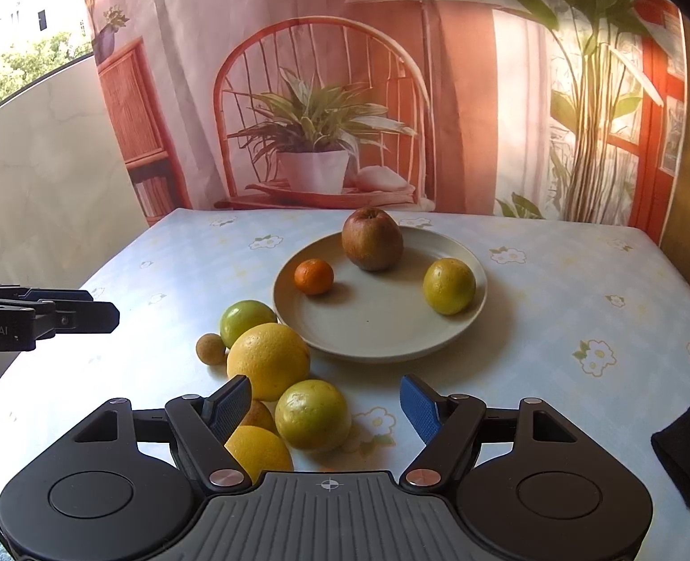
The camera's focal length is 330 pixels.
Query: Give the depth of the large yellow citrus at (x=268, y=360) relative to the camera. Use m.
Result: Around 0.20 meters.
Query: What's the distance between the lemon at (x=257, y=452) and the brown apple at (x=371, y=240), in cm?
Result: It's about 22 centimeters.
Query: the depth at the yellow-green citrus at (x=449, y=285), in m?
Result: It's 0.26 meters away.
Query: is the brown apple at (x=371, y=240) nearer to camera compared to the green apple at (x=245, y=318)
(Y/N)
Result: N
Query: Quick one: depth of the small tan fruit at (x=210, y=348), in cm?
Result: It's 26 centimeters away.
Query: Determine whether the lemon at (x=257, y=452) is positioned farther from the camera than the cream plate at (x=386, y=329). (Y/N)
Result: N
